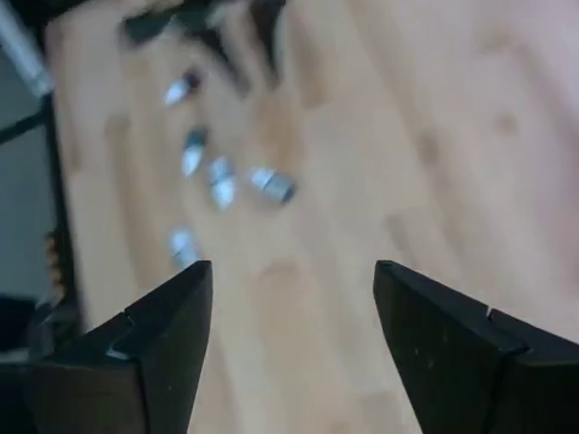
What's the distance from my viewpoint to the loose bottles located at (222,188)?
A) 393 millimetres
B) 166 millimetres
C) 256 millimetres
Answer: A
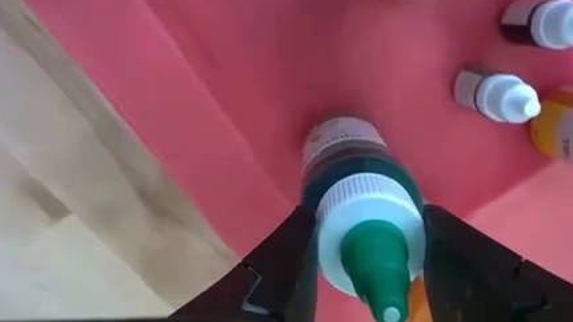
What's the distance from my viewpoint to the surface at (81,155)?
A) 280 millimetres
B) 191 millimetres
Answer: B
